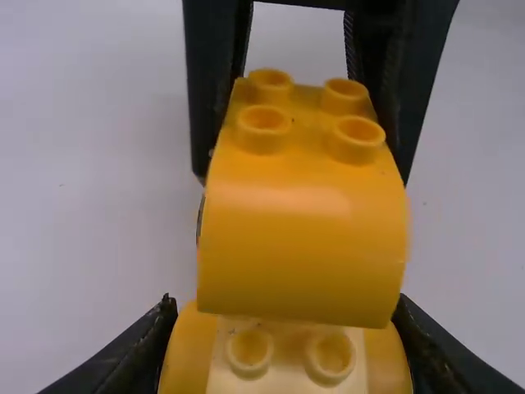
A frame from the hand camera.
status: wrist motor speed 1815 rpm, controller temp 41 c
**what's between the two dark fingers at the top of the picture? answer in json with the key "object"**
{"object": "yellow-orange toy block"}

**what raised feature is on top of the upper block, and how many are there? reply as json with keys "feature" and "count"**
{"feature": "round studs", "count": 4}

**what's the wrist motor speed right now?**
1815 rpm

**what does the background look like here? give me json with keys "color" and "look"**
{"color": "light grey", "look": "plain and smooth"}

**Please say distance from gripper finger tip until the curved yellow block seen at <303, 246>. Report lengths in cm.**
5.1cm

